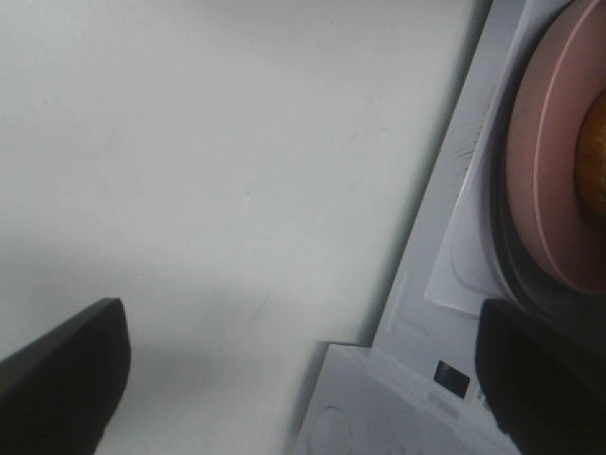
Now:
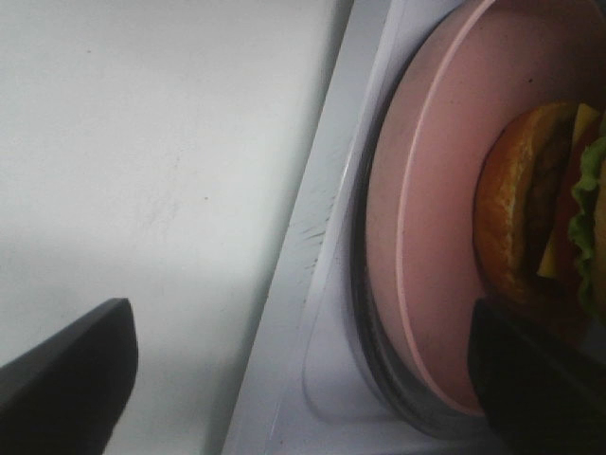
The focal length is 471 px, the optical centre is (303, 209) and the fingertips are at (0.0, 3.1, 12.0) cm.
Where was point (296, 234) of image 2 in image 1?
[448, 155]
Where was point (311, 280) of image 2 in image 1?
[463, 181]
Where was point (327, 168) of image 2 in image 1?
[475, 107]
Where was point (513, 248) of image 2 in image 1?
out of view
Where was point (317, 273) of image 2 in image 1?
[467, 178]
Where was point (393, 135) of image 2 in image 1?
[535, 79]
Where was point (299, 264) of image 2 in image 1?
[452, 173]
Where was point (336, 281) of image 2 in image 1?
[477, 188]
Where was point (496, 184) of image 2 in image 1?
[596, 128]
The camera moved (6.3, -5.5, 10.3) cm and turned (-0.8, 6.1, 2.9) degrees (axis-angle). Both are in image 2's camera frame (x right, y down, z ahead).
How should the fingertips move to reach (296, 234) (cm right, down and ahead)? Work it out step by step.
In image 1: (448, 155)
Lens distortion: small
Corrected for the turn = (448, 155) rotated by (0.8, -6.1, -2.9) degrees = (392, 144)
Parallax in x = 392 − 296 = 96 px
Pixels from centre = 392 − 303 = 89 px
Depth = (focal length × move right − pixels from centre × move ahead) ÷ parallax = (471 × 6.3 − 89 × 10.3) ÷ 96 = (2967.3 − 916.7) ÷ 96 = 2050.6 ÷ 96 = 21.4 cm
Right of the camera = (x − centre x) × depth ÷ focal length = (296 − 303) × 21.4 ÷ 471 = -0.3 cm
Down from the camera = (y − centre y) × depth ÷ focal length = (234 − 209) × 21.4 ÷ 471 = 1.1 cm
Offset = (right, down, depth) − fingertips = (-0.3, 1.1, 21.4) − (0.0, 3.1, 12.0) = (-0.3, -2.0, 9.4) cm
Between the fingers? no
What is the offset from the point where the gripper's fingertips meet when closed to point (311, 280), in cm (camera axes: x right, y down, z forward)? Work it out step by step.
In image 1: (463, 181)
Lens distortion: small
Corrected for the turn = (463, 181) rotated by (0.8, -6.1, -2.9) degrees = (407, 169)
Parallax in y = 169 − 280 = -111 px
Pixels from centre = 169 − 209 = -40 px
Depth = (focal length × move down − pixels from centre × move ahead) ÷ parallax = (471 × (-5.5) − (-40) × 10.3) ÷ (-111) = (-2590.5 − (-412)) ÷ (-111) = -2178.5 ÷ (-111) = 19.6 cm
Right of the camera = (x − centre x) × depth ÷ focal length = (311 − 303) × 19.6 ÷ 471 = 0.3 cm
Down from the camera = (y − centre y) × depth ÷ focal length = (280 − 209) × 19.6 ÷ 471 = 3.0 cm
Offset = (right, down, depth) − fingertips = (0.3, 3.0, 19.6) − (0.0, 3.1, 12.0) = (0.3, -0.1, 7.6) cm
Between the fingers? no
